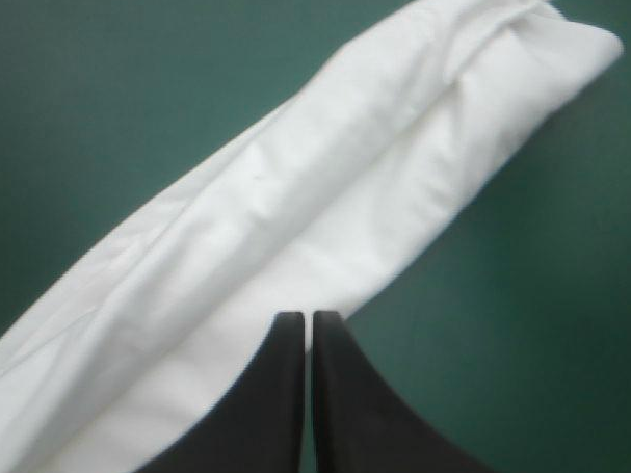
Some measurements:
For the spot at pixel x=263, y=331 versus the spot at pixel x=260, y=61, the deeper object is the spot at pixel x=260, y=61.
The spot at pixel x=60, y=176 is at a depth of 31 cm.
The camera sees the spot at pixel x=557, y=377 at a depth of 31 cm.
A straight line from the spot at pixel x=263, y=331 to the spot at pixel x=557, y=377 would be 17 cm long.
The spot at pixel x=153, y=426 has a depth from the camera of 27 cm.
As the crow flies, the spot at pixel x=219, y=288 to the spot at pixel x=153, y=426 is 8 cm.
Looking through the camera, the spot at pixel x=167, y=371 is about 28 cm away.
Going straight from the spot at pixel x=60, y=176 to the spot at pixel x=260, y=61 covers 15 cm.
